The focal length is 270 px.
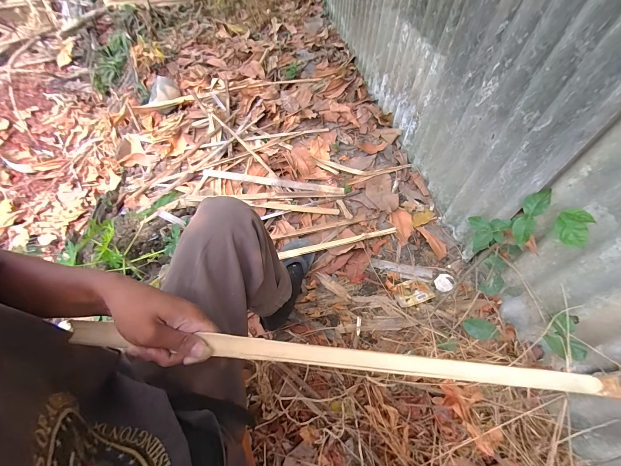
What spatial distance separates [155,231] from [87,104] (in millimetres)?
1633

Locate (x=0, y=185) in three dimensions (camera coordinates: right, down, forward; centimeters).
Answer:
(-168.9, -25.7, 147.4)

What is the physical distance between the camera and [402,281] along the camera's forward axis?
831 millimetres

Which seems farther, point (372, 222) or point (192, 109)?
point (192, 109)

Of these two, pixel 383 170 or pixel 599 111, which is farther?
pixel 383 170

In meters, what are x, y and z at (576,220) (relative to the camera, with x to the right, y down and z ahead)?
(0.498, -0.023, 0.506)

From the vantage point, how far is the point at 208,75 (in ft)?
5.057

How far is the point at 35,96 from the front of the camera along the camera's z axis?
1920 millimetres

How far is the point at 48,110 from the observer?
6.180ft

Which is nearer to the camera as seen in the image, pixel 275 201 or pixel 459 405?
pixel 459 405

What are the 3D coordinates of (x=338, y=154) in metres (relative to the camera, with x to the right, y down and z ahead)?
(0.127, -0.353, 1.223)

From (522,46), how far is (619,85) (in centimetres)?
25.2

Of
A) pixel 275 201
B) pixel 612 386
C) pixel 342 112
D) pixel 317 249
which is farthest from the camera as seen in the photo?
pixel 342 112

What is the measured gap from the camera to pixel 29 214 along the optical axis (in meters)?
1.404

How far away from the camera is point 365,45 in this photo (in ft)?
5.018

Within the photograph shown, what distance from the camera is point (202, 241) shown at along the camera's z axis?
1.353 ft

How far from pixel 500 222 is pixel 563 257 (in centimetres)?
13.9

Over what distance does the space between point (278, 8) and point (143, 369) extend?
268.6cm

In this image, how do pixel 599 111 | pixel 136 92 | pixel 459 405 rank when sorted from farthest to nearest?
pixel 136 92 > pixel 459 405 > pixel 599 111

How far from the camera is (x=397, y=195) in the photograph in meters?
1.002

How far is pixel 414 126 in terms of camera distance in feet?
3.635

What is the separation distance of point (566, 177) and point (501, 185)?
140mm

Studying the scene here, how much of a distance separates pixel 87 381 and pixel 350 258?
680mm
